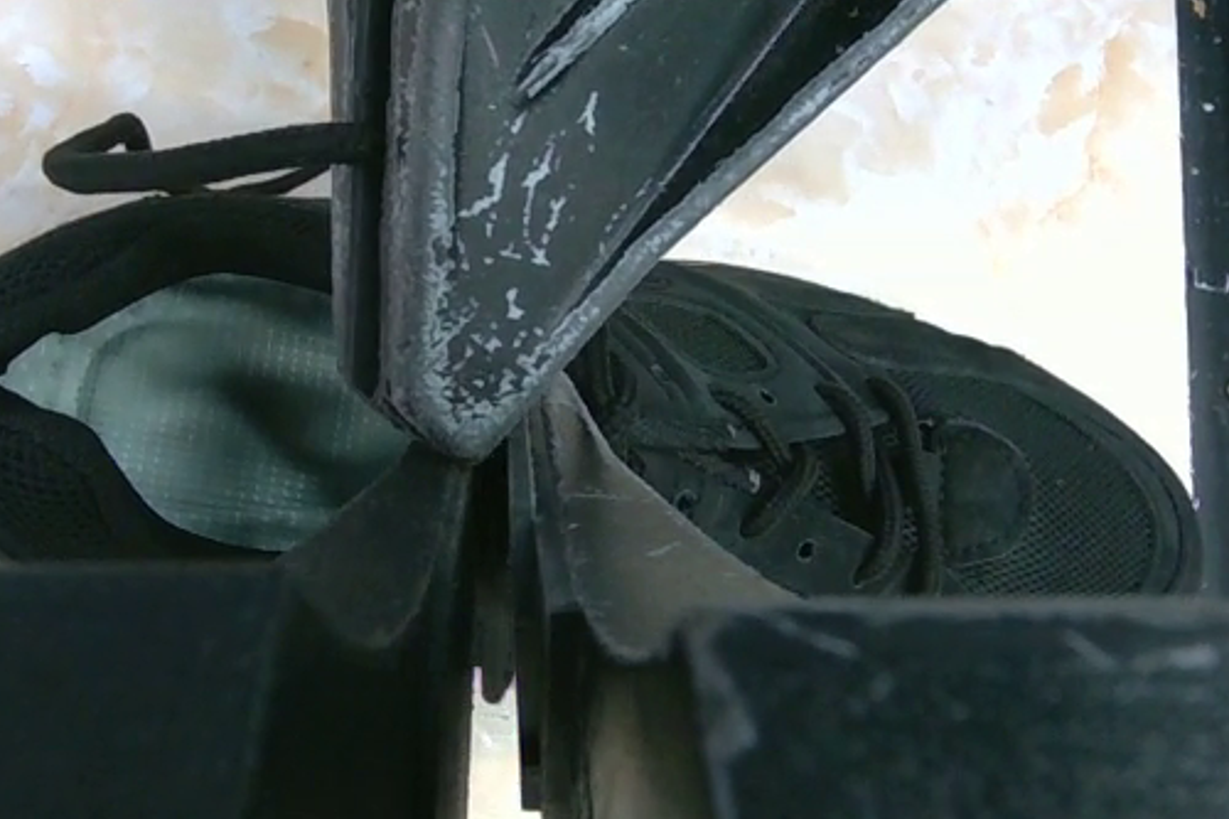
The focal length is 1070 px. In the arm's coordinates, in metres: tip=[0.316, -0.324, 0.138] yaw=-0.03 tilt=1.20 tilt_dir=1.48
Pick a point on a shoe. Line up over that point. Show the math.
Shoe: at (863, 443)
Going straight down, the gripper lands at: (509, 396)
Gap right in the picture: about 0.075 m
Gap up in the picture: about 0.002 m
Picture right, in the arm's axes = (cos(yaw), sin(yaw)) = (cos(-0.03), sin(-0.03)) = (1.000, -0.030)
Picture up, in the arm's axes = (-sin(yaw), cos(yaw)) = (0.030, 1.000)
Move = gap right * picture right + gap up * picture up = 0.075 * (1.000, -0.030) + 0.002 * (0.030, 1.000) = (0.075, 0.000) m
Goal = tip + move = (0.316, -0.324) + (0.075, 0.000) = (0.391, -0.324) m
Distance to move = sqrt(0.075^2 + 0.000^2) = 0.075 m
Lined up before moving (within 0.02 m)? 0.075 >= 0.02, so no
